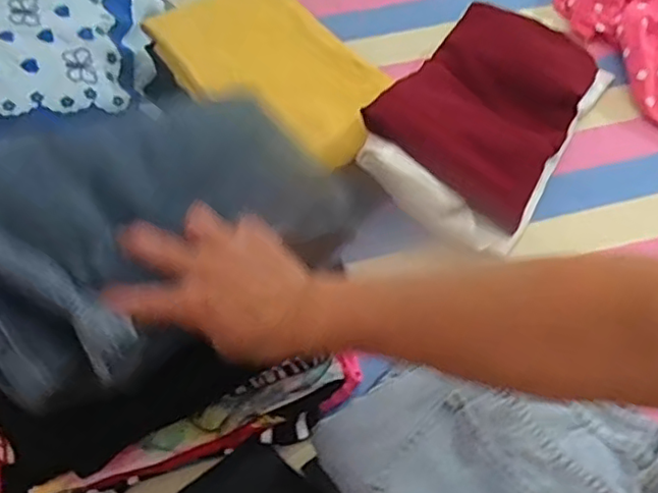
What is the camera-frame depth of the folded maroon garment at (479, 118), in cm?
72.9
